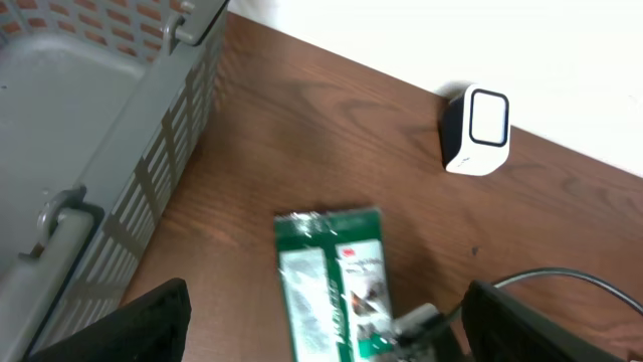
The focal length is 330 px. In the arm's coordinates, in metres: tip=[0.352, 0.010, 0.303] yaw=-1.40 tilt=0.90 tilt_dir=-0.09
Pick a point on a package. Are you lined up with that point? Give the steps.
Package: at (329, 242)
Going straight down, the gripper lands at: (236, 314)
Gap right in the picture ~ 0.105 m
Gap up in the picture ~ 0.087 m
Picture right, in the arm's axes = (cos(yaw), sin(yaw)) = (cos(-1.40), sin(-1.40)) = (0.170, -0.985)
Picture up, in the arm's axes = (-sin(yaw), cos(yaw)) = (0.985, 0.170)
Move = gap right * picture right + gap up * picture up = 0.105 * (0.170, -0.985) + 0.087 * (0.985, 0.170) = (0.104, -0.089) m
New position = tip + move = (0.352, 0.010) + (0.104, -0.089) = (0.456, -0.079) m
Distance to move = sqrt(0.104**2 + (-0.089)**2) = 0.137 m
Lined up (within 0.02 m)? 0.137 >= 0.02, so no
